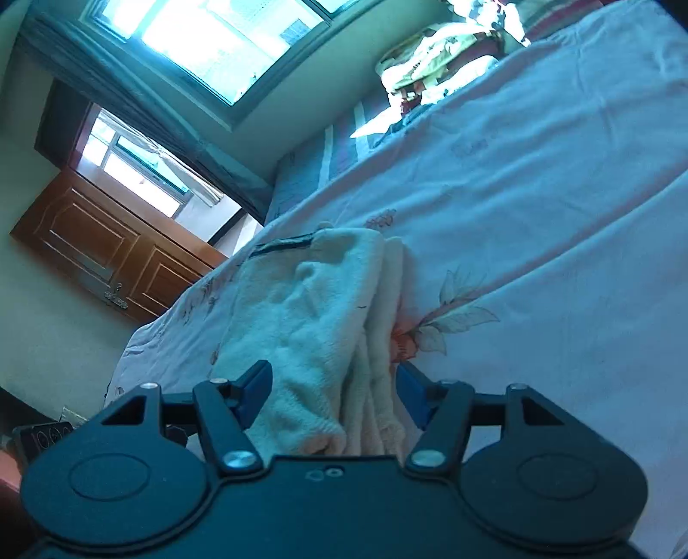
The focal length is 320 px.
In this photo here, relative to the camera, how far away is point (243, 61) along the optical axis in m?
1.564

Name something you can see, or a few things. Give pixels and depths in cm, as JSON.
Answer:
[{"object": "wooden door", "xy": [106, 253], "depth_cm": 198.0}]

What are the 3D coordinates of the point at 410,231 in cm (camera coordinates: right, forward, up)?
(6.8, 27.8, 5.4)

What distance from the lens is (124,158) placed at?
336.9 centimetres

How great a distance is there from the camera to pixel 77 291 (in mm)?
1800

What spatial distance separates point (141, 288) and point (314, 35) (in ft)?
6.897

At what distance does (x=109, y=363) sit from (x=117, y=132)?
3.085 meters

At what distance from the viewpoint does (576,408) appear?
4.68 inches

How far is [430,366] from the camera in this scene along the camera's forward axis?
0.200 m

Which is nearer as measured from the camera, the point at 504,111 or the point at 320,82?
the point at 504,111

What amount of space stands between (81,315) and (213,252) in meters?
1.323

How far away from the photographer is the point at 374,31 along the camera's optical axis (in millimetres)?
1281

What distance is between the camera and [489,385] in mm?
164

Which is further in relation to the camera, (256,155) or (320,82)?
(256,155)

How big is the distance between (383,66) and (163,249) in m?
2.121

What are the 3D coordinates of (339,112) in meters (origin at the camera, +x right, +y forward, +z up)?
(0.025, 1.658, 1.048)

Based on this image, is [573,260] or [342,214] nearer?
[573,260]

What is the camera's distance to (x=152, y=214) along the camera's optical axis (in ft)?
7.874
